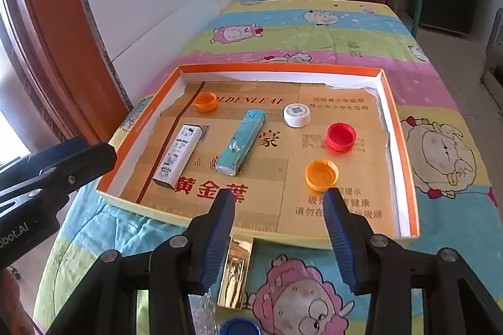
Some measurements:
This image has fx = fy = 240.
[request] If the teal lighter were pushed toward the right edge of the photo, would it get horizontally farther from the red cap @ [341, 134]?
[reply] no
[request] Interpolating halfway from the pink sheep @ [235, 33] toward the red cap @ [341, 134], is the new point to the left or right of where you started?
[reply] right
